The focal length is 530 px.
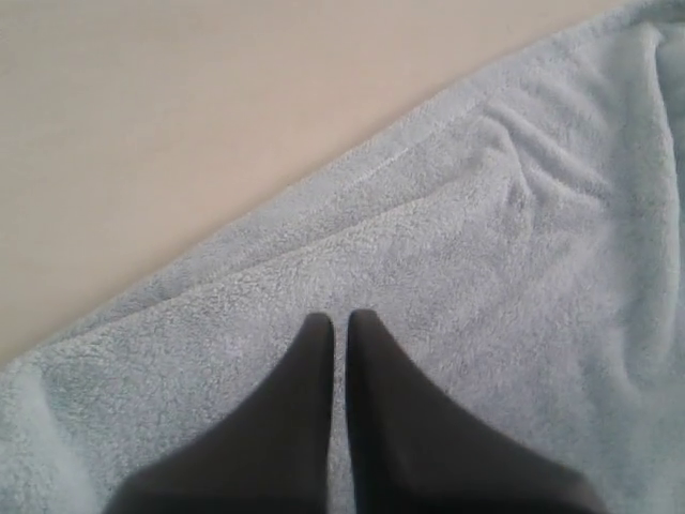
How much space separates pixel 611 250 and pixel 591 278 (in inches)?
1.24

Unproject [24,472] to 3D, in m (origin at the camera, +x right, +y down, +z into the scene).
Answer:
(-0.142, 0.107, 0.238)

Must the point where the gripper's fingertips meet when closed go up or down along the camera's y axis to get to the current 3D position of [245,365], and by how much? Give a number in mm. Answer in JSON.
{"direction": "down", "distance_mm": 38}

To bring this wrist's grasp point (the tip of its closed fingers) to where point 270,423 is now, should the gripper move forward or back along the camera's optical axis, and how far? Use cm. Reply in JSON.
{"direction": "back", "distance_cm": 4.9}

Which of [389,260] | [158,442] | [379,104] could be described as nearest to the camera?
[158,442]

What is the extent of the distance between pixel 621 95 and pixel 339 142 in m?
0.25

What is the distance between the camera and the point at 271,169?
34.1 cm

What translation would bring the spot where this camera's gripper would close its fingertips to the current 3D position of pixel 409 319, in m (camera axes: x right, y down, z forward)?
(0.039, 0.019, 0.192)

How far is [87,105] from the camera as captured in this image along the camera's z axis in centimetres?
33.9

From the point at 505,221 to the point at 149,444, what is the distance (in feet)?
0.83

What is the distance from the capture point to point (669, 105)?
0.45 meters

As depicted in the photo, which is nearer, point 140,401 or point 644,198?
point 140,401

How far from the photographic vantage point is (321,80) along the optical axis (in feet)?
1.27

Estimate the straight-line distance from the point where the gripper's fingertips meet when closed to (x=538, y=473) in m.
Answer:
0.07

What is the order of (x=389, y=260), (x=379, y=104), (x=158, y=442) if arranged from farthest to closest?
(x=379, y=104) > (x=389, y=260) > (x=158, y=442)

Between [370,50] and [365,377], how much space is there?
0.36 meters

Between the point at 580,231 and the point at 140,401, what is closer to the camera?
the point at 140,401

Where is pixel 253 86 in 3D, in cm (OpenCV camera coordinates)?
(-6.2, -10.3, 37.1)

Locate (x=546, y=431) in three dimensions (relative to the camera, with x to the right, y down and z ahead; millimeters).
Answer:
(116, 111, 300)

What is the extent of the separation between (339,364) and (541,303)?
0.26m

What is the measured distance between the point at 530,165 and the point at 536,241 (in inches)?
2.45

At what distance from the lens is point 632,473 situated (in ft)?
0.98

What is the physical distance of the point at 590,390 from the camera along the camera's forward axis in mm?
318

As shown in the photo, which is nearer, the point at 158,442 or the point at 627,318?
the point at 158,442

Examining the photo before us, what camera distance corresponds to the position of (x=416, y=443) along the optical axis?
0.212ft

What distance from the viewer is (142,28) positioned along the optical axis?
377 mm

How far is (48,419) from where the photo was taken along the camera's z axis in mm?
246
